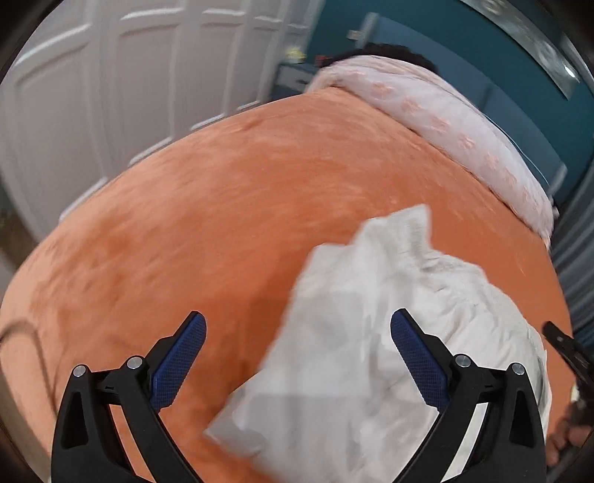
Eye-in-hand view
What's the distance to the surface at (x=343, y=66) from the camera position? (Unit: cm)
The camera is 84.7 centimeters from the surface at (x=343, y=66).
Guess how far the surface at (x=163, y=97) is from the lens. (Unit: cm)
70.6 centimeters.
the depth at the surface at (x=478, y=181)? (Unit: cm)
75.2 centimeters from the camera.
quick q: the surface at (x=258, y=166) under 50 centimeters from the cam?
yes
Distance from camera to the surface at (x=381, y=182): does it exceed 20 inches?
no
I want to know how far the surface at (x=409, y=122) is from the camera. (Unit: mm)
820 millimeters, roughly.
